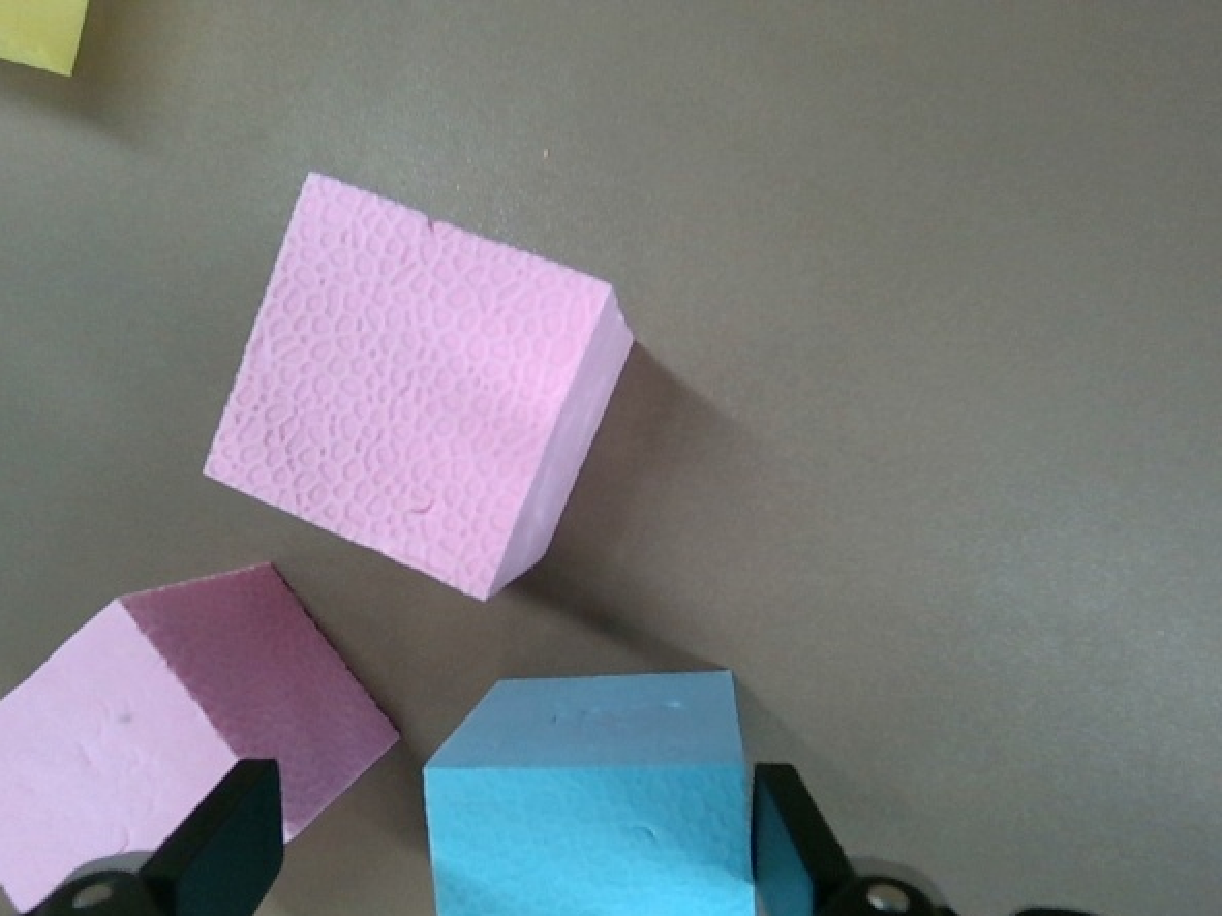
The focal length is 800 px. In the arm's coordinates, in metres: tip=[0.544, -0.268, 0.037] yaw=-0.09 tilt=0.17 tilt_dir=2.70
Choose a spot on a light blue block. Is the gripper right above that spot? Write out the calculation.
Light blue block: pixel (592, 830)
Spot straight below the gripper: (516, 808)
Gap right in the picture ≈ 0.019 m
Gap up in the picture ≈ 0.006 m (measured in the arm's xy plane; from this camera angle, the point appears below the landing spot)
Picture right, in the arm's axes = (cos(yaw), sin(yaw)) = (cos(-0.09), sin(-0.09)) = (0.996, -0.090)
Picture up, in the arm's axes = (-sin(yaw), cos(yaw)) = (0.090, 0.996)
Move = gap right * picture right + gap up * picture up = 0.019 * (0.996, -0.090) + 0.006 * (0.090, 0.996) = (0.019, 0.004) m
Target = tip + move = (0.544, -0.268) + (0.019, 0.004) = (0.563, -0.264) m
Distance to move = sqrt(0.019^2 + 0.004^2) = 0.019 m
Lined up (within 0.02 m)? 0.019 < 0.02, so yes
